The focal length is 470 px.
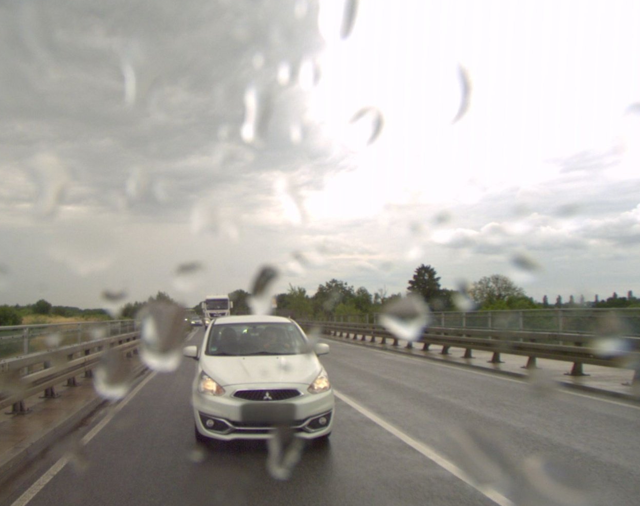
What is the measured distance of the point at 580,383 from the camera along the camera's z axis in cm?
1023

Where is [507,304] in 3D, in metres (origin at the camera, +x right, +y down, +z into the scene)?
(23.71, 7.22, 69.28)

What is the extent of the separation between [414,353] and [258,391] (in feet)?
41.0

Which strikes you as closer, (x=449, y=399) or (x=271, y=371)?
(x=271, y=371)

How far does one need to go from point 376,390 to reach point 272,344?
10.8ft

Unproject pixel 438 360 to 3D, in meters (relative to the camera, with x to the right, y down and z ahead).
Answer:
(3.33, 3.23, 14.74)

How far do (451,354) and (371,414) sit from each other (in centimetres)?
972

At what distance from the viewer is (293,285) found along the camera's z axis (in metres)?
79.4

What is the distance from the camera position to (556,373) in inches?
466

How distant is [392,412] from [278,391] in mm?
3095

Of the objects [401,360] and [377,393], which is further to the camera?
[401,360]

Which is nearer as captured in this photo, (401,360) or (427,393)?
(427,393)

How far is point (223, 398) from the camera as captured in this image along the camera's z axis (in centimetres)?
469

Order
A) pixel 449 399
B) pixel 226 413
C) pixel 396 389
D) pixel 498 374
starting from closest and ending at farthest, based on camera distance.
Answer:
pixel 226 413
pixel 449 399
pixel 396 389
pixel 498 374

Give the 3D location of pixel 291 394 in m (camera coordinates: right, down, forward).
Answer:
(-0.34, 1.58, 5.17)

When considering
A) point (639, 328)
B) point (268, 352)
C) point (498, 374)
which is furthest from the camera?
point (639, 328)

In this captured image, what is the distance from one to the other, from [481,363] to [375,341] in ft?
27.1

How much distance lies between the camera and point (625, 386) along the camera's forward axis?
997cm

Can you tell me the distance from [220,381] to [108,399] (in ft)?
14.9

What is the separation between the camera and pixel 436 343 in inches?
617

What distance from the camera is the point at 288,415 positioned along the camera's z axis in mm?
5045

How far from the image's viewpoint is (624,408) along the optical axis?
8.26m

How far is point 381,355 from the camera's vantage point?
1700 cm
